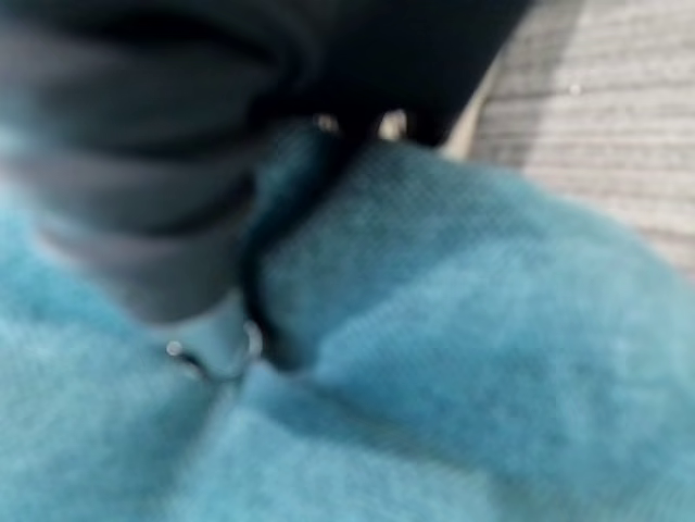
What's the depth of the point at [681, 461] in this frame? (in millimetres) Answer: Roughly 78 millimetres from the viewpoint.
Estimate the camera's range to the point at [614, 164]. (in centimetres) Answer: Depth: 31.7 centimetres.
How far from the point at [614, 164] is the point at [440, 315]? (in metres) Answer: Close to 0.346 metres.
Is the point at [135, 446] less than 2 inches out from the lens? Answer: No
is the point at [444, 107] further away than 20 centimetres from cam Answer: No
